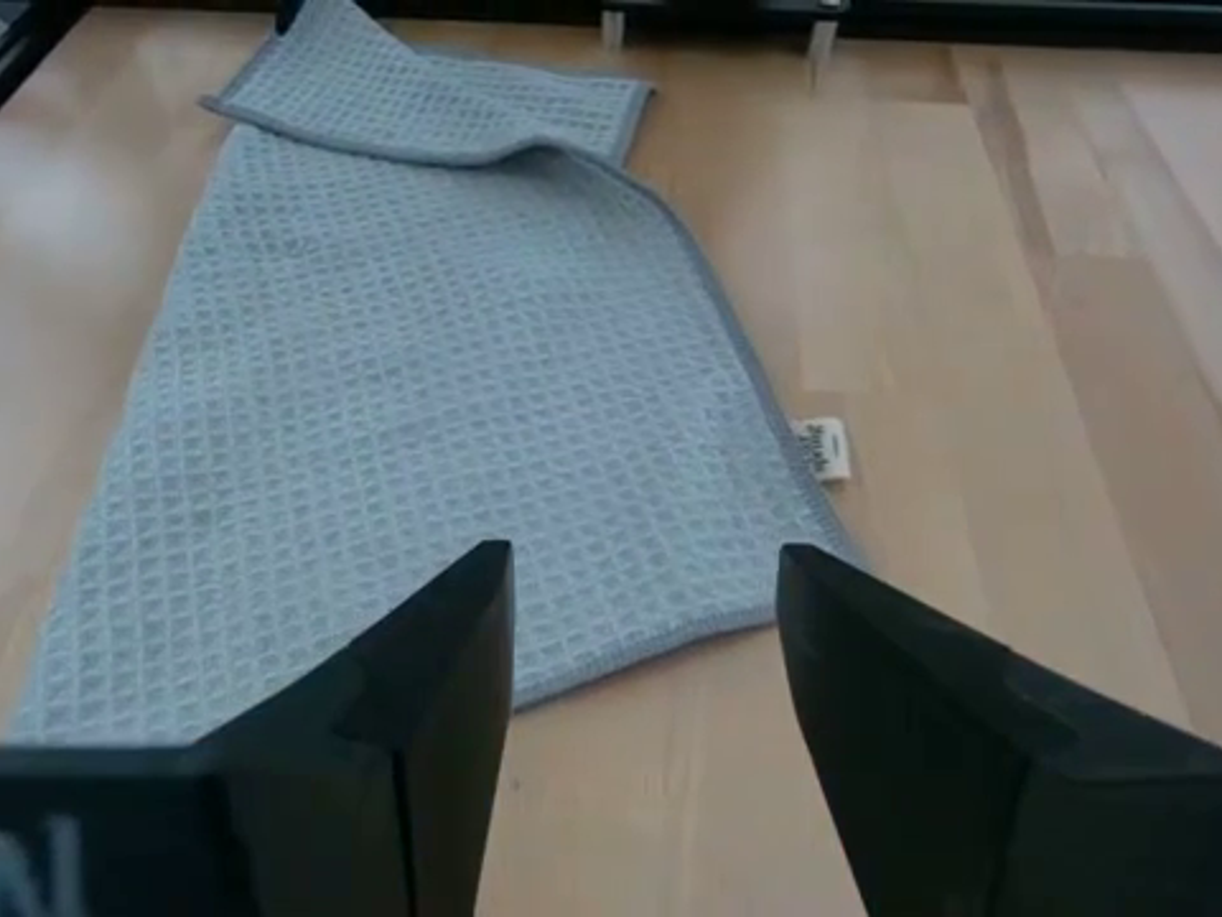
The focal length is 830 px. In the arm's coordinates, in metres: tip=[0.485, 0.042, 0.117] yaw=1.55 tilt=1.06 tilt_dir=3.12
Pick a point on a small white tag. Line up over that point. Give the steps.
Small white tag: pixel (823, 441)
Where the gripper would land: (593, 852)
Error right in the image ≈ 0.079 m
Error up in the image ≈ 0.125 m
Image right, in the arm's axes = (cos(yaw), sin(yaw)) = (cos(1.55), sin(1.55)) = (0.021, 1.000)
Image up, in the arm's axes = (-sin(yaw), cos(yaw)) = (-1.000, 0.021)
Move = error right · image right + error up · image up = 0.079 · (0.021, 1.000) + 0.125 · (-1.000, 0.021) = (-0.123, 0.082) m
Goal = tip + move = (0.485, 0.042) + (-0.123, 0.082) = (0.362, 0.124) m
Length of the move = √((-0.123)² + 0.082²) = 0.148 m
Already lined up (within 0.02 m)? 0.148 ≥ 0.02, so no
